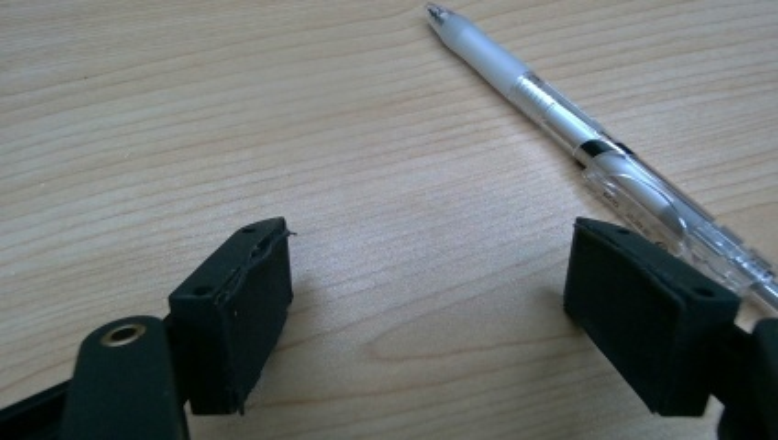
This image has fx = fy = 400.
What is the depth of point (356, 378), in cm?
9.7
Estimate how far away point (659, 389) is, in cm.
6.7
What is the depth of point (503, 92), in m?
0.138
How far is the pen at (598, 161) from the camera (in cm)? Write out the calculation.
True size ≈ 1.4 cm
Opposite edges: (583, 179), (615, 141)
Apparent size = √((615 − 583)² + (179 − 141)²) = 50 px
Distance from the camera = focal length × true size / apparent size = 400 × 1.4 / 50 = 11.2 cm
